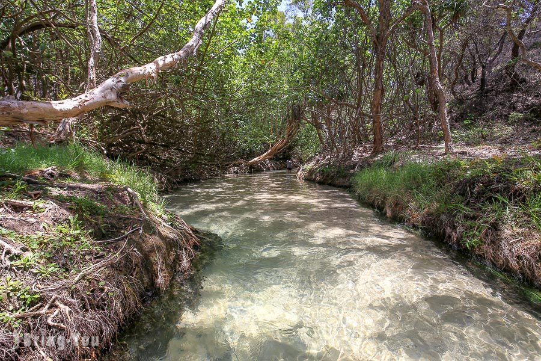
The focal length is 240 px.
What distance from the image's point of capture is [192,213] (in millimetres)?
5539

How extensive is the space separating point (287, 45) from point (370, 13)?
10.6 feet

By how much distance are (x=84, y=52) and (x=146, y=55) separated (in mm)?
1536

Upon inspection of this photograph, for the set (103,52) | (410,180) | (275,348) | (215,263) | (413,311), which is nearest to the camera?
(275,348)

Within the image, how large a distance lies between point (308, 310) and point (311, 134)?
66.1 feet

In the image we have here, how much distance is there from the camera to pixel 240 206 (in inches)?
246

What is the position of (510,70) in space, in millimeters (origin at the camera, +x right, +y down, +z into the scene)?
(9278, -4239, 9273)

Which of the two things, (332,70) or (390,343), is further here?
(332,70)

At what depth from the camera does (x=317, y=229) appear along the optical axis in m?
4.41

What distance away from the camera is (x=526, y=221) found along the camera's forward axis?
2.70 m

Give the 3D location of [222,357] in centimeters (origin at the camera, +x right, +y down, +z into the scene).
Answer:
(-35, 127, 173)

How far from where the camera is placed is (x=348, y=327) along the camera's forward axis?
202cm

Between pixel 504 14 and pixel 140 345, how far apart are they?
12676 mm

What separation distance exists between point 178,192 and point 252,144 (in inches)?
298

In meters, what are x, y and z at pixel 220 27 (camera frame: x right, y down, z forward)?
(-1.35, -4.15, 6.54)

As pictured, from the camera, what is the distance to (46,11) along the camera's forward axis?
4672 mm

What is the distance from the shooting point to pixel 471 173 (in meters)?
3.62

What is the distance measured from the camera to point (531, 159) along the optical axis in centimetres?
324

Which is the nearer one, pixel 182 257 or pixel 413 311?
pixel 413 311

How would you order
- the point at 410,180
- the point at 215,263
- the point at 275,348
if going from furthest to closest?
the point at 410,180, the point at 215,263, the point at 275,348

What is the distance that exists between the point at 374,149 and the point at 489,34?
597cm

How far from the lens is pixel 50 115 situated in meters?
2.21

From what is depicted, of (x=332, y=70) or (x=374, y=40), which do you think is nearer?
(x=374, y=40)
